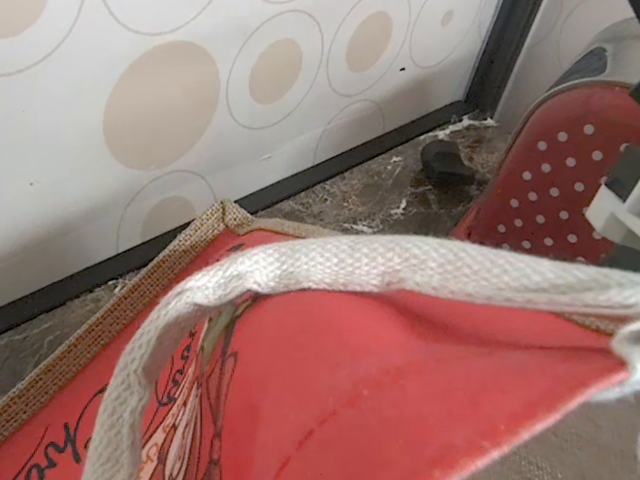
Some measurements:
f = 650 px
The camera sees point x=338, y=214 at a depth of 0.588m.
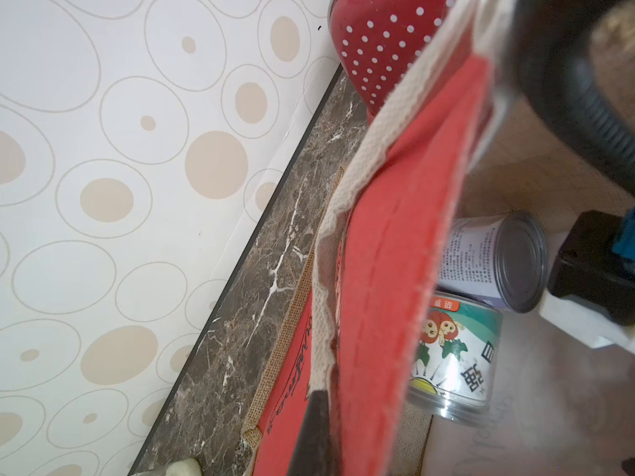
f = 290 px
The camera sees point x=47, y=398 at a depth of 0.446m.
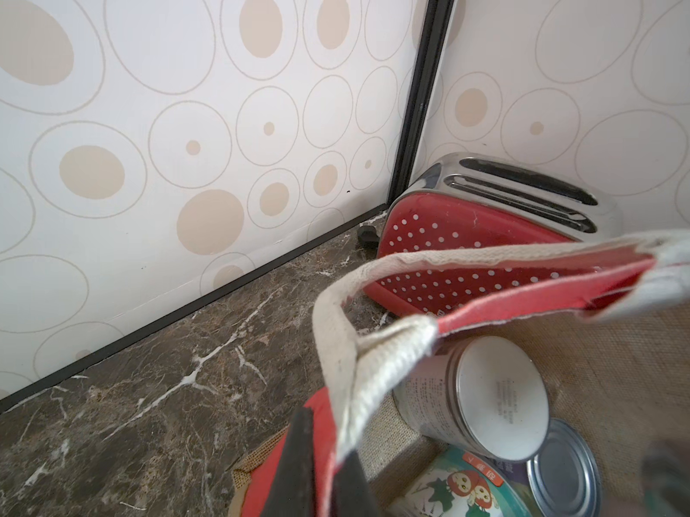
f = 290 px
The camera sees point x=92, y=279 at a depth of 0.346m.
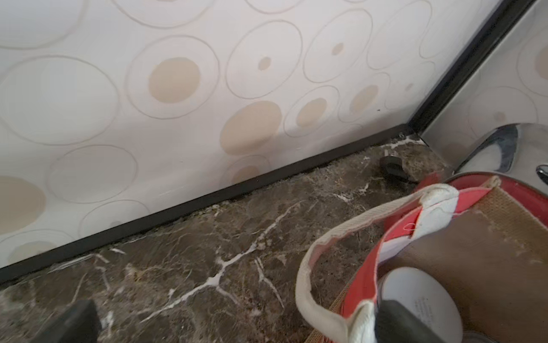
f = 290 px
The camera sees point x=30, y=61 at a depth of 0.205m.
